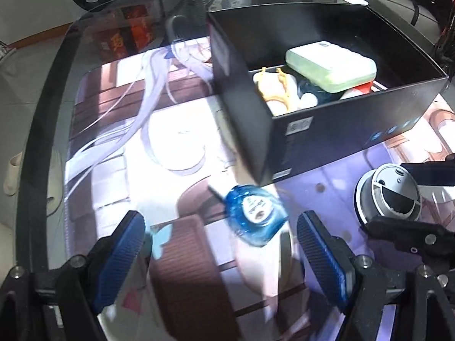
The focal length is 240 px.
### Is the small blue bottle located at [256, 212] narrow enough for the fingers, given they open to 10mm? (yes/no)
No.

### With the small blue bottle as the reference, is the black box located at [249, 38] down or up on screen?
Up.

